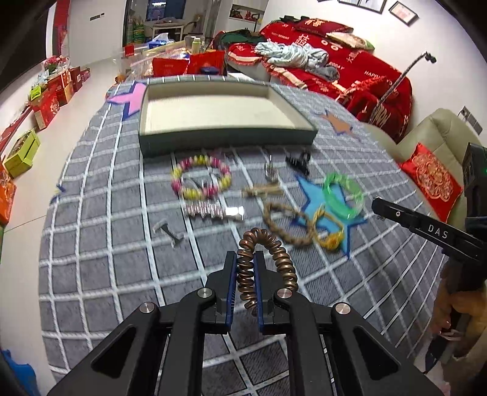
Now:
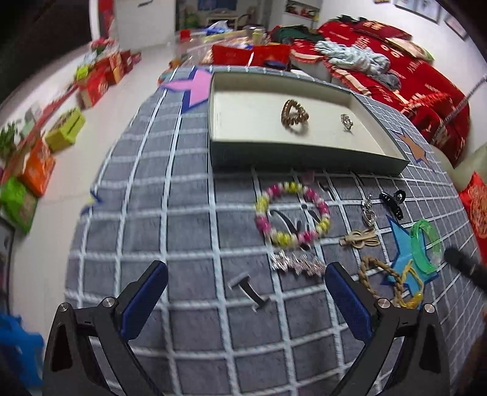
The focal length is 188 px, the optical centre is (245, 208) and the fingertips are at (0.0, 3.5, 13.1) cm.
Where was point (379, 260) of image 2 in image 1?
[284, 205]
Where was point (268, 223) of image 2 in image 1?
[181, 185]
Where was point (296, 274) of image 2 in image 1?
[202, 217]
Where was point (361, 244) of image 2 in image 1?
[264, 195]
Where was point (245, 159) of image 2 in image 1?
[166, 146]
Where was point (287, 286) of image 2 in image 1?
[196, 227]
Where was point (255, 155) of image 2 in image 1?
[173, 142]
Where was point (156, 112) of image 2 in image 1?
[103, 123]
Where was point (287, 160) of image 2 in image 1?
[199, 143]
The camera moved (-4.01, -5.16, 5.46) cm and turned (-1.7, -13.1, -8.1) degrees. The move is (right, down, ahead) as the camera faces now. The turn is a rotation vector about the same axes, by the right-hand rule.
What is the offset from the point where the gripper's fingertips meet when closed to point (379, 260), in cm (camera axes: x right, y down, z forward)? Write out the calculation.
Match in image 1: (284, 205)
Lens distortion: too large to triangulate
Estimated depth ~ 15.3 cm
Right of the camera ~ 13.8 cm
Down from the camera ~ 5.4 cm
Offset = (right, down, depth) - fingertips = (13.8, 5.4, 15.3) - (0.0, 3.5, 13.1) = (13.8, 1.9, 2.2) cm
Between the fingers? no
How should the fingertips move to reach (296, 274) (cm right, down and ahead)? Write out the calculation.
Match in image 1: (202, 217)
Lens distortion: small
Corrected for the turn = (202, 217) rotated by (1.7, 13.1, 8.1) degrees = (245, 208)
Shift in y = 208 - 274 = -66 px
Pixels from centre = 208 - 208 = 0 px
Depth = (focal length * move down - pixels from centre * move ahead) / shift = (188 * (-5.16) - 0 * 5.46) / (-66) = (-970.08 - 0) / (-66) = -970.08 / (-66) = 14.7 cm
Right of the camera ~ 4.2 cm
Down from the camera ~ 5.5 cm
Offset = (right, down, depth) - fingertips = (4.2, 5.5, 14.7) - (0.0, 3.5, 13.1) = (4.2, 2.0, 1.6) cm
Between the fingers? no
